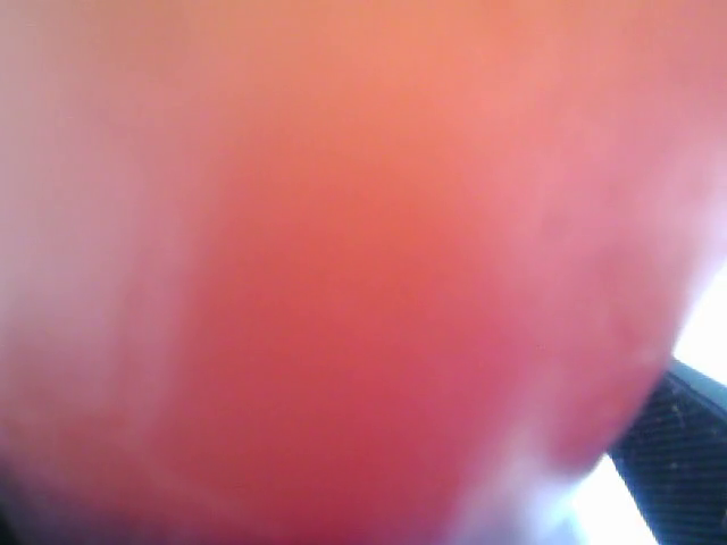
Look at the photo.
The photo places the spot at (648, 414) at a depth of 3 inches.
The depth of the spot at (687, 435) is 3 inches.
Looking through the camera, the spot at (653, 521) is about 3 inches away.
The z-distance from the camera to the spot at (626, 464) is 3 inches.
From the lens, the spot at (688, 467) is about 3 inches away.
